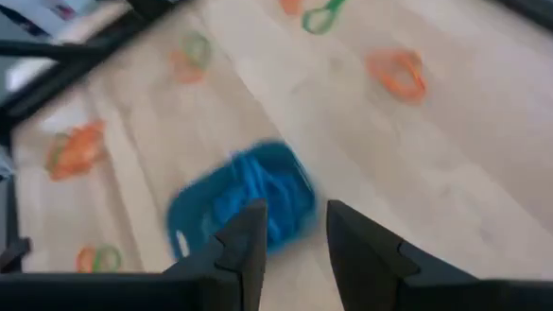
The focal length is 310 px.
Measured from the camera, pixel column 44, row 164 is 508 mm away.
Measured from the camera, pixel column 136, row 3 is 533 mm away.
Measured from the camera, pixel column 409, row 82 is 367 mm away.
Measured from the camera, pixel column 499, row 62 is 344 mm away.
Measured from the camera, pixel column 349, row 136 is 363 mm away.
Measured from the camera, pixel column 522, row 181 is 292 mm away.
